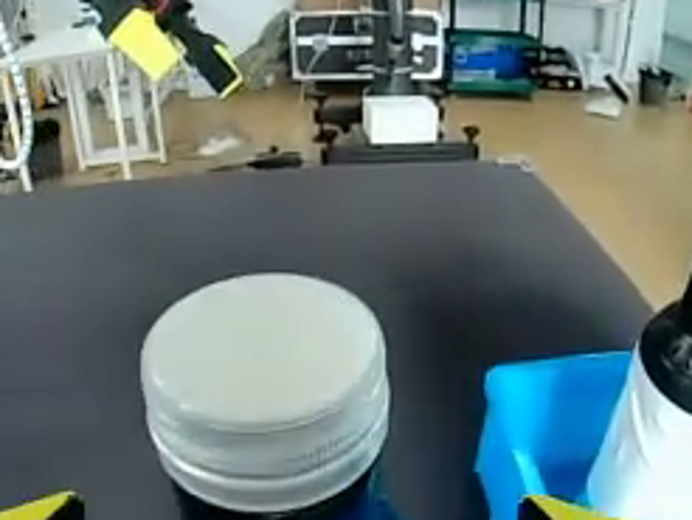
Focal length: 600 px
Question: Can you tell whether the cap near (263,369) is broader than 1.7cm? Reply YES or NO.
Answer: YES

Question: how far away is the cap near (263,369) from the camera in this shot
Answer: roughly 8.8cm

